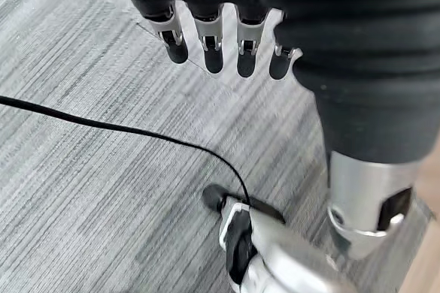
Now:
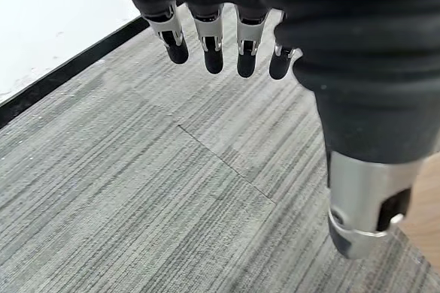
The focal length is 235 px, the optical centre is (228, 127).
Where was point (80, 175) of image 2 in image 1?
[42, 79]
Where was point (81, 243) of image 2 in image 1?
[61, 138]
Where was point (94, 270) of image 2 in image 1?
[79, 159]
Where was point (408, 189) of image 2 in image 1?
on the gripper
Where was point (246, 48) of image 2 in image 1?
on the gripper
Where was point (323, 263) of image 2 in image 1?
[278, 136]
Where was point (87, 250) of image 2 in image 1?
[68, 144]
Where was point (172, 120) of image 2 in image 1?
[129, 18]
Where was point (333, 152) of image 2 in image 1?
on the gripper
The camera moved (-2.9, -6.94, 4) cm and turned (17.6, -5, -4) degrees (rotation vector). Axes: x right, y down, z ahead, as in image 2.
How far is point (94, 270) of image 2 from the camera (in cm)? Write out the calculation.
Match in image 1: (79, 159)
Lens distortion: small
With the camera's turn undone = (79, 159) rotated by (-17.6, 5, 4) degrees = (91, 224)
Shift in y = 224 − 270 = -46 px
Pixels from centre = 224 − 127 = 97 px
Depth = (focal length × move down − pixels from centre × move ahead) / shift = (235 × (-6.94) − 97 × 4) / (-46) = (-1630.9 − 388) / (-46) = -2018.9 / (-46) = 43.9 cm
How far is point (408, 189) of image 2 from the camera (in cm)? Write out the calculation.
Match in image 1: it moves with the camera, so can't triangulate
Estimated depth ≈ 6.6 cm
